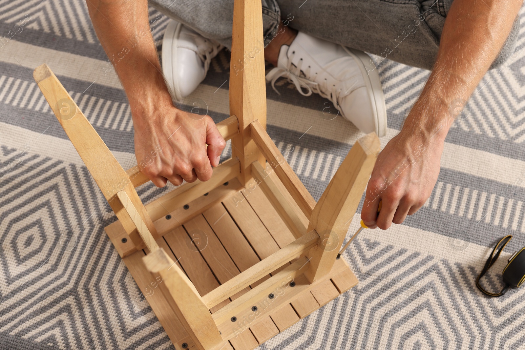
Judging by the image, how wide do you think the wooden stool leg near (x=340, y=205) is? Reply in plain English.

Approximately 5.4 centimeters.

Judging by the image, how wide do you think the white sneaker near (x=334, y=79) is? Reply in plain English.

Approximately 12.6 centimeters.

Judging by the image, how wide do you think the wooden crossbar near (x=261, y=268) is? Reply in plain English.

Approximately 2.2 centimeters.

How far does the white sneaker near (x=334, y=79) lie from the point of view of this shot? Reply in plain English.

Its depth is about 135.5 centimeters.

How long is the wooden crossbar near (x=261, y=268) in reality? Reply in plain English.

Best guess, 21.0 centimeters.

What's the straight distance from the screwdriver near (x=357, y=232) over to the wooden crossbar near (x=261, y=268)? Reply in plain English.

Roughly 24.3 centimeters.

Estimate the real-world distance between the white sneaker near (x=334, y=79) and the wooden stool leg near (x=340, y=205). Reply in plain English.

Around 55.3 centimeters, point to point.

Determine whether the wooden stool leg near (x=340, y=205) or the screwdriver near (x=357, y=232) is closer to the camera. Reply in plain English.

The wooden stool leg, it seems.

